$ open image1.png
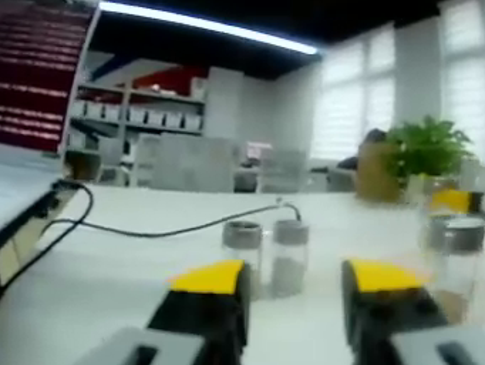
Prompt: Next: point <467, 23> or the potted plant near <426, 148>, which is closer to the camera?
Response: The potted plant near <426, 148> is in front.

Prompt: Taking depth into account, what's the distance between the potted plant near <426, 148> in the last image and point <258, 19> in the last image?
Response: Approximately 3.60 m.

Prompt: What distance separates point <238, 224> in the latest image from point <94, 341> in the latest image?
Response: roughly 0.21 m

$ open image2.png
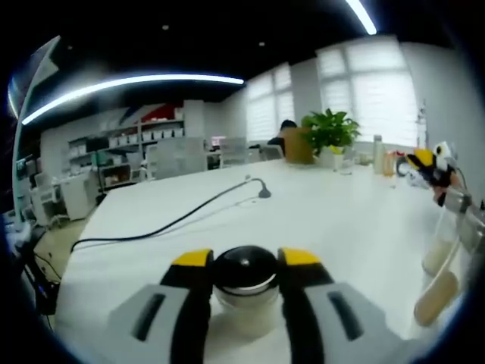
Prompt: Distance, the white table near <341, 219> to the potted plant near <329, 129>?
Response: Estimated: 0.70 m.

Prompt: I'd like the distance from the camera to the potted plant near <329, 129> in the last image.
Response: Looks like 0.79 m.

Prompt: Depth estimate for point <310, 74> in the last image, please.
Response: About 2.32 m.

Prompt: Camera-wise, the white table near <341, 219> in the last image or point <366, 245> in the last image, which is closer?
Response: Point <366, 245> in the last image is nearer the lens.

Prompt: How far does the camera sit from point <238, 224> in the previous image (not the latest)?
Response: 0.35 m, roughly.

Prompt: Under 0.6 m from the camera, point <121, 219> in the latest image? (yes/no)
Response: Yes

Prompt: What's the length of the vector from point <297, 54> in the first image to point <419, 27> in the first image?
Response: Looks like 2.48 m.

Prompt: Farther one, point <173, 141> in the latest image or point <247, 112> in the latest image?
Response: The more distant is point <247, 112> in the latest image.

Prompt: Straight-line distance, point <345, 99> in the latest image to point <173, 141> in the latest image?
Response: That's roughly 2.58 m.

